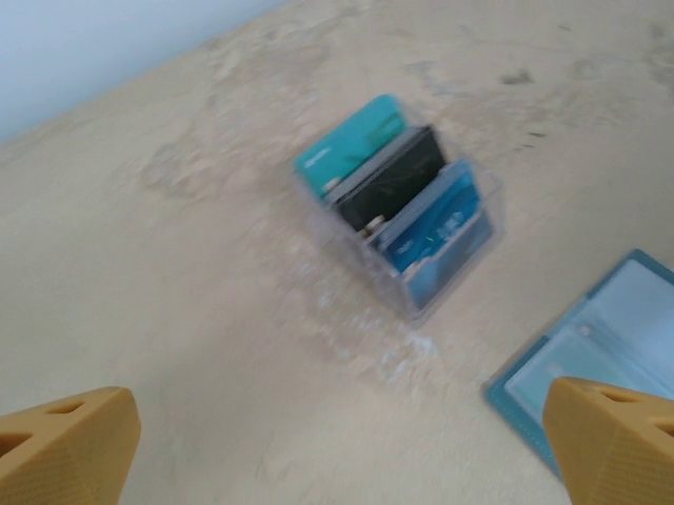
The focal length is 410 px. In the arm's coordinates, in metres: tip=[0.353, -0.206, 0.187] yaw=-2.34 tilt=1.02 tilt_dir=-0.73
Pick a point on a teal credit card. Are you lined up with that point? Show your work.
Teal credit card: pixel (326, 163)
Where the gripper would land if it went straight down: (353, 464)
Gap right in the image ≈ -0.014 m
Gap up in the image ≈ 0.171 m
Image right, in the arm's axes = (cos(yaw), sin(yaw)) = (cos(-2.34), sin(-2.34)) = (-0.696, -0.718)
Image up, in the arm's axes = (-sin(yaw), cos(yaw)) = (0.718, -0.696)
Move = gap right × image right + gap up × image up = -0.014 × (-0.696, -0.718) + 0.171 × (0.718, -0.696) = (0.133, -0.109) m
New position = tip + move = (0.353, -0.206) + (0.133, -0.109) = (0.486, -0.315) m
Distance to move = √(0.133² + (-0.109)²) = 0.172 m
Lined up (within 0.02 m)? 0.172 ≥ 0.02, so no
